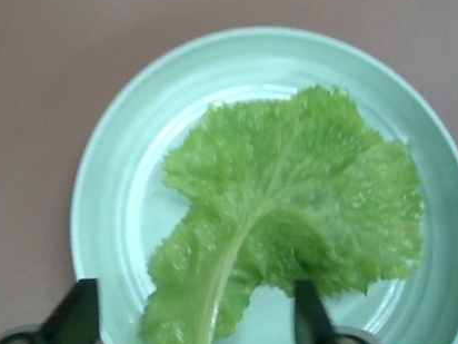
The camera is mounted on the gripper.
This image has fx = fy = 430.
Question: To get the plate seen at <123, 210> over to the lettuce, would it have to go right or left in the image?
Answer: Right

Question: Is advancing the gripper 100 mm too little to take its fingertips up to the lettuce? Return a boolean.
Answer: False

